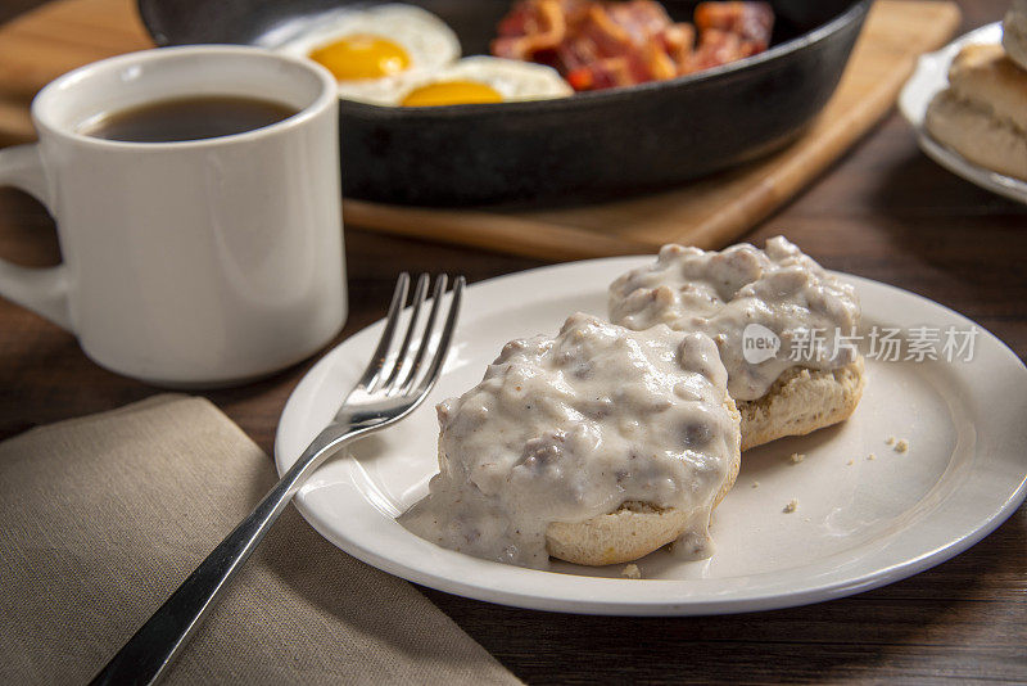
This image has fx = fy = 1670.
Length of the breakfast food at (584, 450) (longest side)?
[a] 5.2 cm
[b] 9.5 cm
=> b
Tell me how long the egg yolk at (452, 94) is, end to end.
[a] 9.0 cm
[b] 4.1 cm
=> b
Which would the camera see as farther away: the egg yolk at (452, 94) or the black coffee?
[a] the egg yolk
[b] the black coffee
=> a
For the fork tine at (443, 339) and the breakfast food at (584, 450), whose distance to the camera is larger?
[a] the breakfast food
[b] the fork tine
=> b
